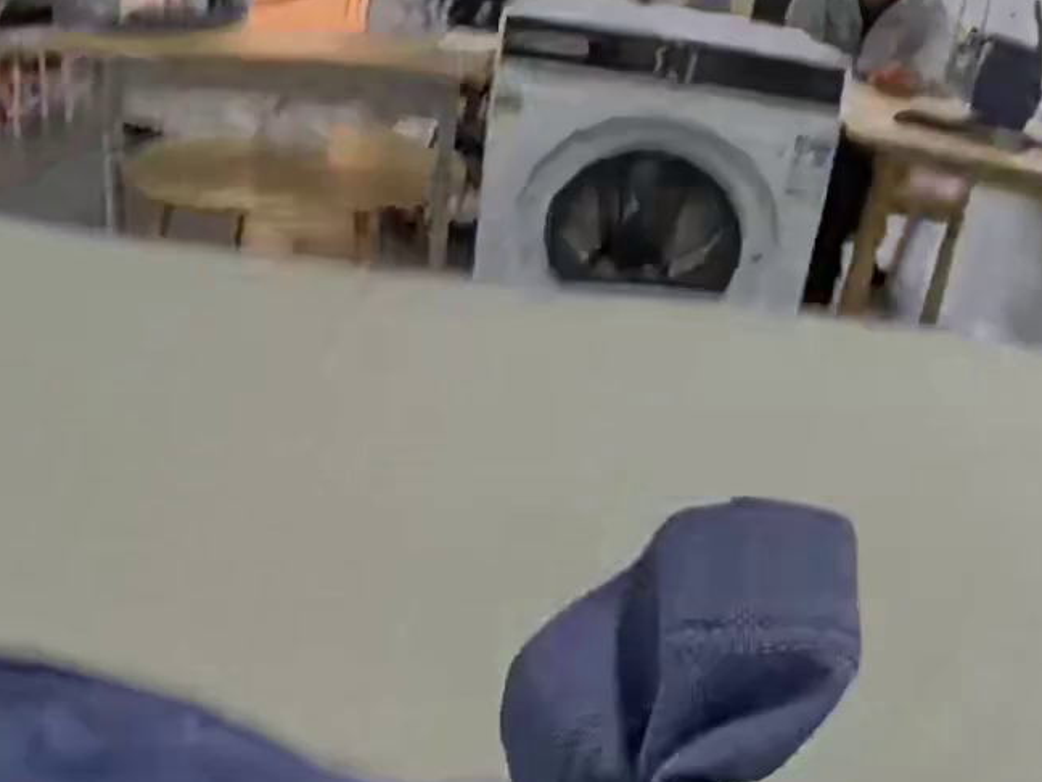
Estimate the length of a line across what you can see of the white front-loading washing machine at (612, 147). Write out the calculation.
Real size ≈ 57.3 cm
Edges: (489, 130), (826, 177)
Apparent size = √((826 - 489)² + (177 - 130)²) = 340 px
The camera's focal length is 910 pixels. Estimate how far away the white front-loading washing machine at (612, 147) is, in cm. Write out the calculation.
Distance = focal length · real size / apparent size = 910 · 57.3 / 340 = 153.4 cm
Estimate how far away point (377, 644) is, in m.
0.509
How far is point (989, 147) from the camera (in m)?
1.590
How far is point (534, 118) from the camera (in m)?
1.455
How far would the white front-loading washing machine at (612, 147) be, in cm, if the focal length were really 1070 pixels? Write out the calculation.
Distance = focal length · real size / apparent size = 1070 · 57.3 / 340 = 180.3 cm
